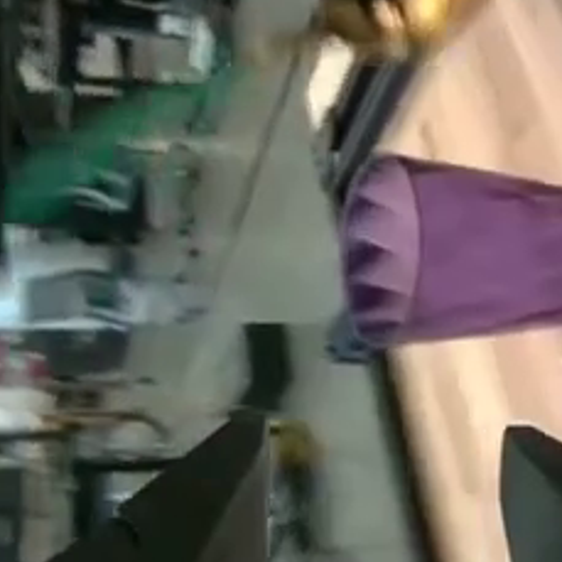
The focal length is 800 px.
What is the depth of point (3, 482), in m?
3.619
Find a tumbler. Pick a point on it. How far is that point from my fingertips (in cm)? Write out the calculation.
Where the fingertips would meet: pixel (389, 458), depth ~ 11.0 cm
Tumbler: pixel (506, 261), depth ~ 34.7 cm
Ahead = object depth - fingertip depth = 34.7 - 11.0 = 23.7 cm
Right of the fingertips ~ 7.3 cm
Down from the fingertips ~ -4.5 cm
Straight-line distance = sqrt(ahead**2 + right**2 + down**2) = sqrt(23.7**2 + 7.3**2 + (-4.5)**2) = 25.2 cm
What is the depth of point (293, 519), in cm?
352.3
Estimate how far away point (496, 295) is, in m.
0.353
